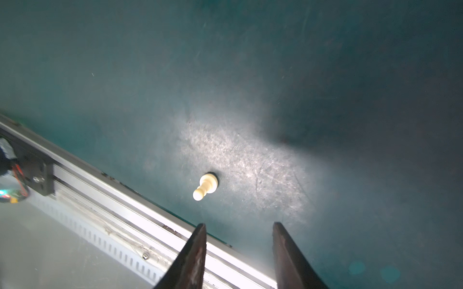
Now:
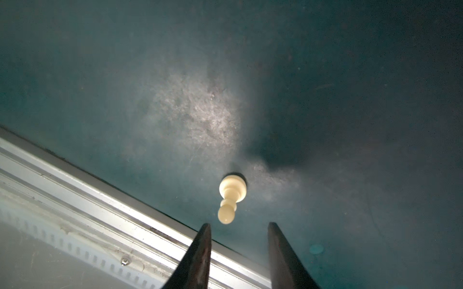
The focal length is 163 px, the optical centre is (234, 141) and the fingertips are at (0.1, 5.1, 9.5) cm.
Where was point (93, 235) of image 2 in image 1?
[125, 234]
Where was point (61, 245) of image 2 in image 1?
[104, 247]
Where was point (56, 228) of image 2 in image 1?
[102, 231]
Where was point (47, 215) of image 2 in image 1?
[98, 220]
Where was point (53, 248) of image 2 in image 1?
[99, 250]
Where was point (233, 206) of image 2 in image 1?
[204, 190]
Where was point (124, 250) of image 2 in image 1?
[145, 246]
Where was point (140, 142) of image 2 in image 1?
[153, 158]
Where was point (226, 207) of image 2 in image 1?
[199, 191]
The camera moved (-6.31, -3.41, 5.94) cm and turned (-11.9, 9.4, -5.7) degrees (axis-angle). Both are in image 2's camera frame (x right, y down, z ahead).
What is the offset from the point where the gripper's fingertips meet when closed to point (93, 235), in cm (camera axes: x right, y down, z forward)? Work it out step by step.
Same point in image 1: (125, 234)
Lens distortion: small
Corrected for the turn = (125, 234) rotated by (11.9, -9.4, 5.7) degrees = (86, 190)
Parallax in y = 190 - 235 = -45 px
Pixels from centre = 190 - 141 = 49 px
Depth = (focal length · move down - pixels from centre · move ahead) / parallax = (163 · (-3.41) - 49 · 5.94) / (-45) = (-555.83 - 291.06) / (-45) = -846.89 / (-45) = 18.8 cm
Right of the camera ≈ -16.4 cm
Down from the camera ≈ 10.1 cm
From the fingertips = (right, down, depth) - fingertips = (-16.4, 10.1, 18.8) - (0.1, 5.1, 9.5) = (-16.5, 5.0, 9.3) cm
Would closing now pinch that exact spot? no
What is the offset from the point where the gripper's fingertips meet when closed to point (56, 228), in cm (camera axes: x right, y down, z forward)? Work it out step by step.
Same point in image 1: (102, 231)
Lens distortion: small
Corrected for the turn = (102, 231) rotated by (11.9, -9.4, 5.7) degrees = (58, 186)
Parallax in y = 186 - 228 = -42 px
Pixels from centre = 186 - 141 = 45 px
Depth = (focal length · move down - pixels from centre · move ahead) / parallax = (163 · (-3.41) - 45 · 5.94) / (-42) = (-555.83 - 267.3) / (-42) = -823.13 / (-42) = 19.6 cm
Right of the camera ≈ -21.5 cm
Down from the camera ≈ 9.8 cm
From the fingertips = (right, down, depth) - fingertips = (-21.5, 9.8, 19.6) - (0.1, 5.1, 9.5) = (-21.6, 4.7, 10.1) cm
Would closing now pinch that exact spot? no
